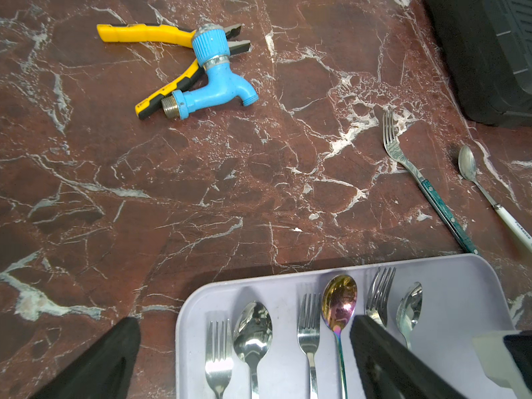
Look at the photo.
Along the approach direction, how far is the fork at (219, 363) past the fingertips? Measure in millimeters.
53

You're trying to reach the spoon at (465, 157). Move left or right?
right

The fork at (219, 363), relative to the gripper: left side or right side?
left

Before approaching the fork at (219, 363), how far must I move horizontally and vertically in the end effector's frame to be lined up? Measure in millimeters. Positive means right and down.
[-22, 125]

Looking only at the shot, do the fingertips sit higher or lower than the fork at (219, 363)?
higher

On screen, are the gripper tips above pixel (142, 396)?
yes

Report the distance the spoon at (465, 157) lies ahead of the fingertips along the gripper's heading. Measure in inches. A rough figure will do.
10

